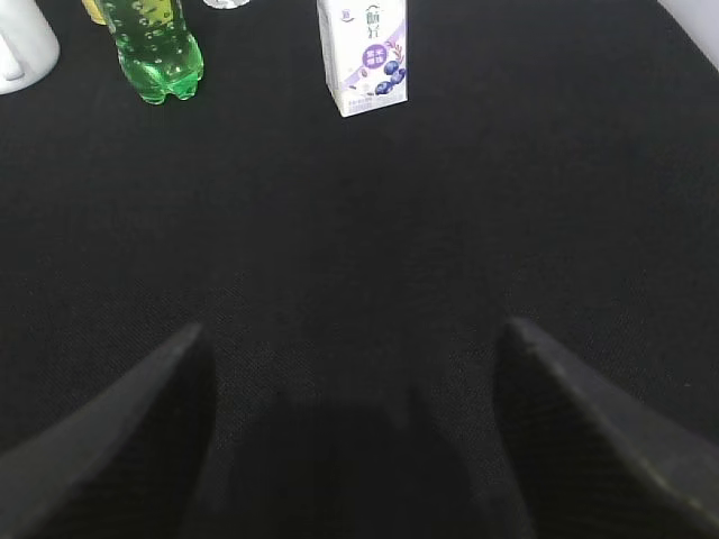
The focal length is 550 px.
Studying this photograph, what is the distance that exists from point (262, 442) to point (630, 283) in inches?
8.61

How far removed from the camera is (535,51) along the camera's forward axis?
0.45m

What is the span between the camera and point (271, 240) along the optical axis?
34.4 centimetres

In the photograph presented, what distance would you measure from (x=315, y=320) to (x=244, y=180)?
122mm

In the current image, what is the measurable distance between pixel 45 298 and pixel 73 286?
0.02 m

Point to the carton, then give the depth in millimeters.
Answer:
(364, 55), 367 millimeters

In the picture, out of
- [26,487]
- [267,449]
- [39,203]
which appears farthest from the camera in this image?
[39,203]

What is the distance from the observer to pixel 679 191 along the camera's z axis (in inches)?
13.83

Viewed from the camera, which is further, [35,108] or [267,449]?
[35,108]

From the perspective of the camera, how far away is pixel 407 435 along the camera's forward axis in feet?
0.88

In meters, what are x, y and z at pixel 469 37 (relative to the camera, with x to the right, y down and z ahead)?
(0.089, -0.176, 0.460)

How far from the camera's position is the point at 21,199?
37.6 centimetres

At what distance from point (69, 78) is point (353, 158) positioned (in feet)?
0.84

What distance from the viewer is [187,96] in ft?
1.41

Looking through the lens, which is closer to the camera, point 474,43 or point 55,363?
point 55,363

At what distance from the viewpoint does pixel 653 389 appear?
0.910 ft

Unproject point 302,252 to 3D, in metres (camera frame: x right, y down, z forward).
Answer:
(-0.036, 0.002, 0.338)

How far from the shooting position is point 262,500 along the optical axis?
0.26m
